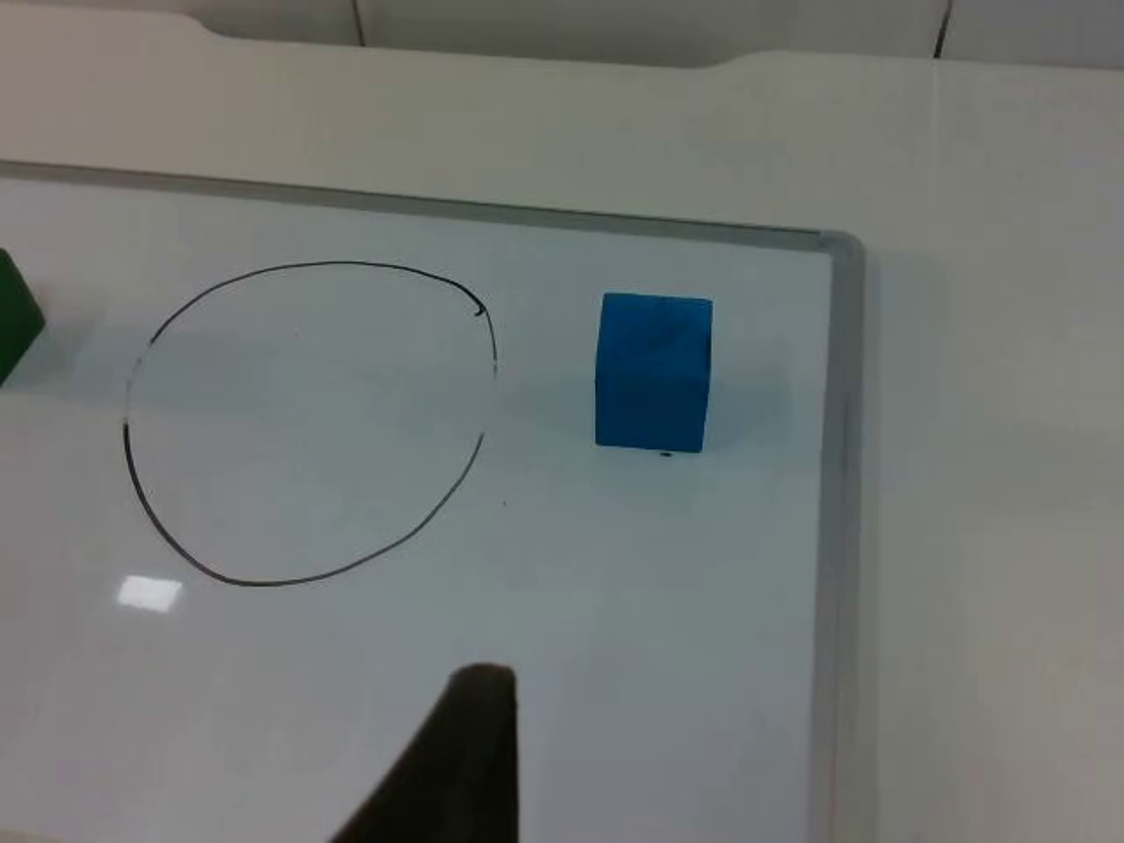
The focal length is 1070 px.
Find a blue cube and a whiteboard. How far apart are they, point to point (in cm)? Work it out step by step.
Blue cube: pixel (654, 343), depth ≈ 45.4 cm
Whiteboard: pixel (654, 589), depth ≈ 43.3 cm
Gap across the image ≈ 10.2 cm
Depth gap = 45.4 - 43.3 = 2.1 cm
Straight-line distance = √(gap across the image² + depth gap²) = √(10.2² + 2.1²) = 10.4 cm
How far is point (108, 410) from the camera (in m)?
0.513
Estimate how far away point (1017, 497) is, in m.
0.462
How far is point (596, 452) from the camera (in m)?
0.482
